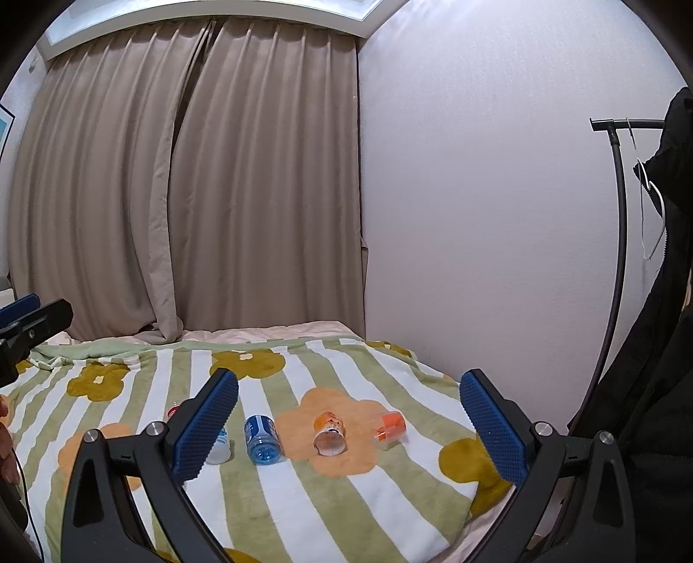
> Compared with the dark blue cup located at [261, 438], is the spot at pixel [473, 180] farther from the camera?
A) Yes
B) No
A)
> Can you tell me which is farther away, the spot at pixel [400, 393] or the spot at pixel [316, 450]?
A) the spot at pixel [400, 393]
B) the spot at pixel [316, 450]
A)
> What's the depth of the spot at pixel [147, 161] in this frame?
A) 530 millimeters
B) 809 millimeters
C) 347 millimeters
B)
> Okay, the spot at pixel [390, 393] versus the spot at pixel [193, 250]: which one's closer to the camera?
A) the spot at pixel [193, 250]
B) the spot at pixel [390, 393]
B)
> What's the depth of the spot at pixel [382, 435] in this frame?
A) 907 millimeters
B) 481 millimeters
B)
> Find the distance between the spot at pixel [193, 250] and the dark blue cup located at [261, 438].
A) 981 millimeters
B) 581 millimeters
C) 203 millimeters
D) 344 millimeters
A)
